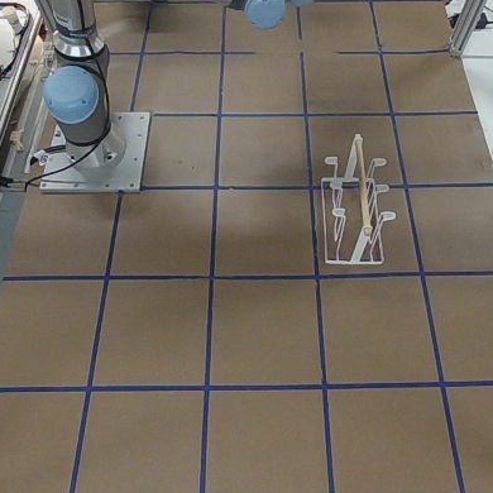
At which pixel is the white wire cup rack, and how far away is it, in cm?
(353, 219), 113.2 cm
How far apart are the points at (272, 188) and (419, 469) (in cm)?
67.8
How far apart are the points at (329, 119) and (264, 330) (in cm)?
61.7
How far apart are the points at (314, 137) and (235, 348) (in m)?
0.60
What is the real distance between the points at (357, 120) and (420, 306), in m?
0.54
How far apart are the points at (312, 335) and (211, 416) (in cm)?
26.3
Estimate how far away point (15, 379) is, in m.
0.95
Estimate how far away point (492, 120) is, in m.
1.39
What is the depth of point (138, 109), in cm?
130.7
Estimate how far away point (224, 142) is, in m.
1.25
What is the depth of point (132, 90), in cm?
134.6
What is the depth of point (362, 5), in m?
1.52
